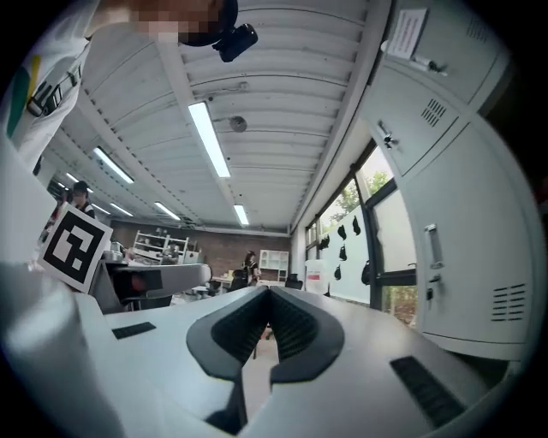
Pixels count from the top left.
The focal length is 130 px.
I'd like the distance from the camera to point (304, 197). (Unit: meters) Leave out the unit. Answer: 2.93
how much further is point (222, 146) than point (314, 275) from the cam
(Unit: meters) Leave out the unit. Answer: 0.33
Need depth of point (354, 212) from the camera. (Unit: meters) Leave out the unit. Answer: 1.67
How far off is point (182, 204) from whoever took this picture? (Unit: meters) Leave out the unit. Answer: 3.57
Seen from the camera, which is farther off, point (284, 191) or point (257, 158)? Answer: point (284, 191)
